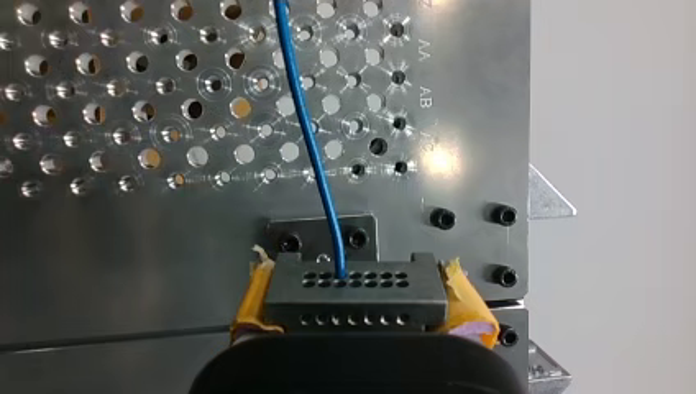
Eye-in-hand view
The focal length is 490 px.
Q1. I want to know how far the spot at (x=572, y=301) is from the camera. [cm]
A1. 27.5

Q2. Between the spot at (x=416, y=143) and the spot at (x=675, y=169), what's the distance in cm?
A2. 14.9

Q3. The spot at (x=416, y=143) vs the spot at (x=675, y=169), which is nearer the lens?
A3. spot at (x=416, y=143)

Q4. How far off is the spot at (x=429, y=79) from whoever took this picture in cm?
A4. 22.2

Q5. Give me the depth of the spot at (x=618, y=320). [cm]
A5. 28.1

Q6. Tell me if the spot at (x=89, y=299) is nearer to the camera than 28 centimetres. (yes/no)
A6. Yes.

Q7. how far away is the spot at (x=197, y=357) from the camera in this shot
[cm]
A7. 22.9

